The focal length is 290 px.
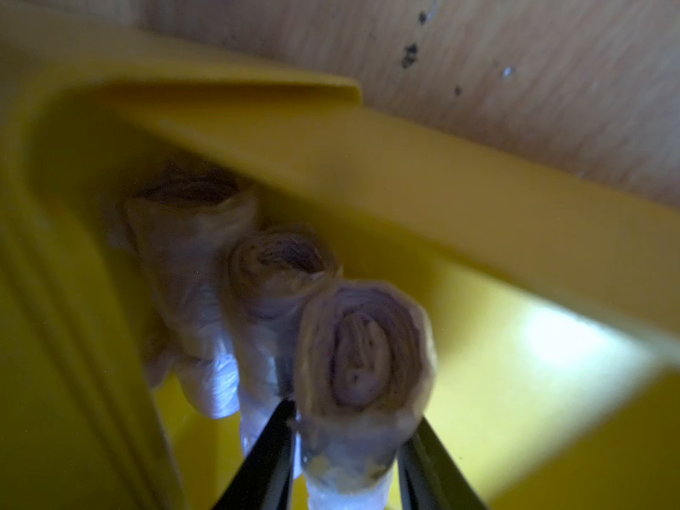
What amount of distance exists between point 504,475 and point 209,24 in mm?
193

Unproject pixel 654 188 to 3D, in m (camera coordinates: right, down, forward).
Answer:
(0.070, -0.014, 0.064)

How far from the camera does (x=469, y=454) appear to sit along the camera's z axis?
123 millimetres

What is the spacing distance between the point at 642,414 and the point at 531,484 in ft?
0.173

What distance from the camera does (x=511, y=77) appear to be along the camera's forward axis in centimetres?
6.6

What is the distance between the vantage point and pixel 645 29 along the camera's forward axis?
55mm

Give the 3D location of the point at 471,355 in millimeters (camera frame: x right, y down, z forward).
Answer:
(47, 33, 102)

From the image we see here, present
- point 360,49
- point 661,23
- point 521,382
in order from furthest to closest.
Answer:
1. point 521,382
2. point 360,49
3. point 661,23

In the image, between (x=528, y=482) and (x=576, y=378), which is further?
(x=528, y=482)

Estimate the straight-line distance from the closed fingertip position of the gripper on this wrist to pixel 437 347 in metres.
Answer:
0.042

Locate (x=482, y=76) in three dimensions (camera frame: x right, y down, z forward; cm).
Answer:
(3.4, -4.0, 6.9)

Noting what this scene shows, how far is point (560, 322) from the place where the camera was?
0.083m

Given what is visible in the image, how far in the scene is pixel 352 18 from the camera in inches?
2.96

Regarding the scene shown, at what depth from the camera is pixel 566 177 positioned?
69mm

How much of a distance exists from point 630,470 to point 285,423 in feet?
0.367

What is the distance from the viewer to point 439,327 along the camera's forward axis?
4.02 inches

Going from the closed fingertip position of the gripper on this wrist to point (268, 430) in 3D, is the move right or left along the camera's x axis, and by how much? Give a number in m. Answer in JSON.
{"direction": "left", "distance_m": 0.020}

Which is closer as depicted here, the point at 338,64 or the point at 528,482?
the point at 338,64

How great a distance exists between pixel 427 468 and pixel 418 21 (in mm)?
96

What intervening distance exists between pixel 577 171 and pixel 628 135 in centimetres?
1.0

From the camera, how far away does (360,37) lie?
7.6 centimetres

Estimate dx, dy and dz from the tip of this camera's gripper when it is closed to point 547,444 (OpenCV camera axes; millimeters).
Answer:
(74, 13, 8)

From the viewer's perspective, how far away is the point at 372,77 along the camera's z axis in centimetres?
7.9

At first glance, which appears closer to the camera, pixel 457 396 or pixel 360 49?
pixel 360 49

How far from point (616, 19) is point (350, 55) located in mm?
57

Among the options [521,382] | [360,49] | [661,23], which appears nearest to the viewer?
[661,23]

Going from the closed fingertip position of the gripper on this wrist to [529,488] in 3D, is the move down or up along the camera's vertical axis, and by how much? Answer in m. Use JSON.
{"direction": "down", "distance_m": 0.037}
